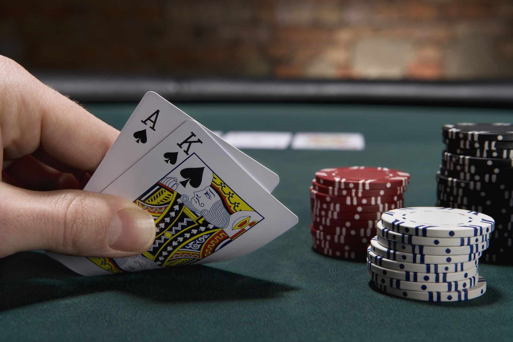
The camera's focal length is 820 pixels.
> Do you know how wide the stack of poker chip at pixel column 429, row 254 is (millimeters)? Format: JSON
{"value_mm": 41}
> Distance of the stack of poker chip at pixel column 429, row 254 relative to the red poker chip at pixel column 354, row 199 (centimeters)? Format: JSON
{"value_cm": 6}
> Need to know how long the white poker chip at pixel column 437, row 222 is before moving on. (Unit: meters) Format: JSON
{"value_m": 0.04}
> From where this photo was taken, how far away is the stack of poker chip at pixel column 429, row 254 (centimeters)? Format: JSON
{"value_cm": 28}
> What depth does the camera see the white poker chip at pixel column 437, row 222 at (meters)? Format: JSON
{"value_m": 0.29}
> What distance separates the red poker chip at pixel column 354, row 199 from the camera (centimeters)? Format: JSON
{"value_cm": 33}
